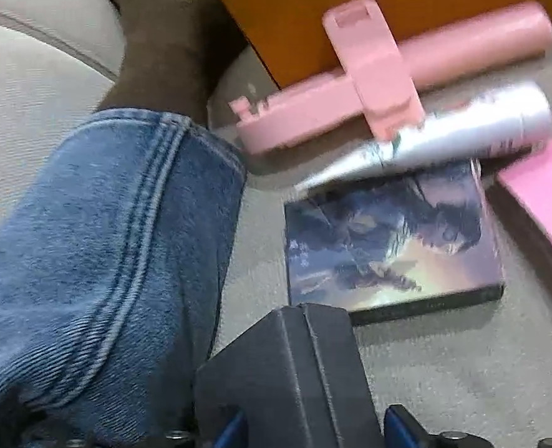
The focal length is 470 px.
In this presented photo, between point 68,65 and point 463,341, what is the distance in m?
0.33

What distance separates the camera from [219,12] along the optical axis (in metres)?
0.33

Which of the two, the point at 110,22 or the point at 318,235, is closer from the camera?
the point at 318,235

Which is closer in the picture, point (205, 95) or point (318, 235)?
point (318, 235)

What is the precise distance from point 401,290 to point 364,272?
0.02 m

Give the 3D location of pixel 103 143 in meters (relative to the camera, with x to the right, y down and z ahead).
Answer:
(-0.082, -0.040, 0.208)

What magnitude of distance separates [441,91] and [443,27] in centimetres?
3.7

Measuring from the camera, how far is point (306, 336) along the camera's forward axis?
0.13 metres

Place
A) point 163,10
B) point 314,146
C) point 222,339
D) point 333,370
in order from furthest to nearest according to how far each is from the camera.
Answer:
point 163,10, point 314,146, point 222,339, point 333,370

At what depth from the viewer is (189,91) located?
275mm

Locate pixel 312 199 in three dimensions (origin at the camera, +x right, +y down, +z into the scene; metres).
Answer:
(0.016, -0.012, 0.213)

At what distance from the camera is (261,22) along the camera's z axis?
218 mm

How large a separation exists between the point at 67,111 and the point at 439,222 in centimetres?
25.6

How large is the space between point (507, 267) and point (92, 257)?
16.7cm

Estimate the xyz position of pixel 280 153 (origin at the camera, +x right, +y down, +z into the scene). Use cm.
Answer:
(0.2, -4.0, 26.4)

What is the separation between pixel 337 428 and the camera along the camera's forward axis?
117 millimetres

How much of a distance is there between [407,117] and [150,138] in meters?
0.12

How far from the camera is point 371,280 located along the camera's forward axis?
0.600 feet

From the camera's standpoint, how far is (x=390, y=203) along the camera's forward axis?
194 millimetres

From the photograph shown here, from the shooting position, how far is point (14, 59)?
0.933 ft

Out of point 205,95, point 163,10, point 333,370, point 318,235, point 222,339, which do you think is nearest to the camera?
point 333,370

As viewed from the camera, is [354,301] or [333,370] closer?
[333,370]

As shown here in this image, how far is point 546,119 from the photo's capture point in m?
0.17
